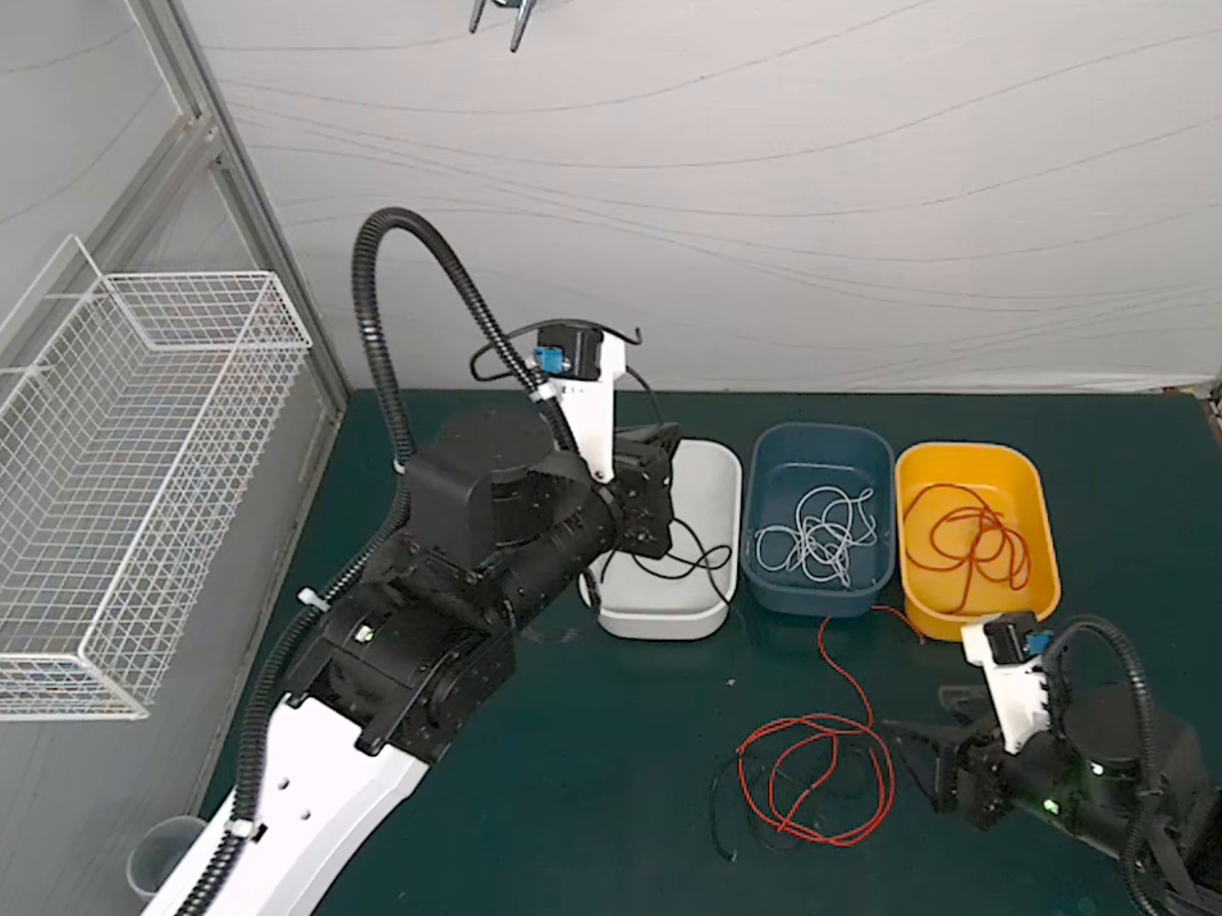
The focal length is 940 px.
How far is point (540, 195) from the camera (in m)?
1.037
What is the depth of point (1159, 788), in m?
0.528
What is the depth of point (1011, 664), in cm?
63.5
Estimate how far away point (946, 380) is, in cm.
123.5
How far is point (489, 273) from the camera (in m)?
1.120
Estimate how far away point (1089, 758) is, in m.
0.551
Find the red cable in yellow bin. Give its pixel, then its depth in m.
(947, 525), 1.100 m
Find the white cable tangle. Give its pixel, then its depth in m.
(828, 520), 1.067 m
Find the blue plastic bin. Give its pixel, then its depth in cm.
(818, 522), 106.2 cm
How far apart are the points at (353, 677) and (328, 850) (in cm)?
7.8
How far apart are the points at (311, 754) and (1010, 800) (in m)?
0.461
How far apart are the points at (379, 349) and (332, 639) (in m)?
0.144
